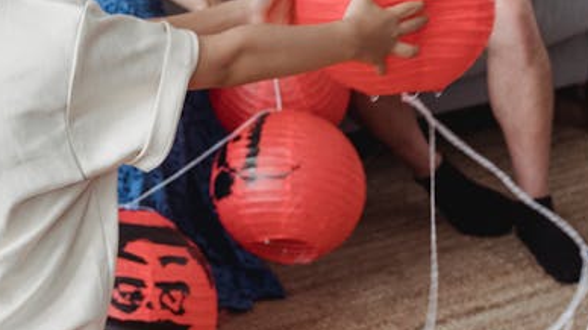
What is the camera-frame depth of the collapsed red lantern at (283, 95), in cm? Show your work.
Edges: (212, 105), (350, 96)
Physical size across the view: about 21.9 cm
Apparent size = sqrt((350 - 212)^2 + (105 - 96)^2) = 138 px
Focal length: about 1540 px
Distance from the camera = focal length * physical size / apparent size = 1540 * 21.9 / 138 = 244.4 cm
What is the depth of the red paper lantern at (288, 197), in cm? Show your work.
Edges: (286, 109), (286, 266)
Physical size across the view: about 22.8 cm
Apparent size = 266 - 109 = 157 px
Distance from the camera = focal length * physical size / apparent size = 1540 * 22.8 / 157 = 223.6 cm
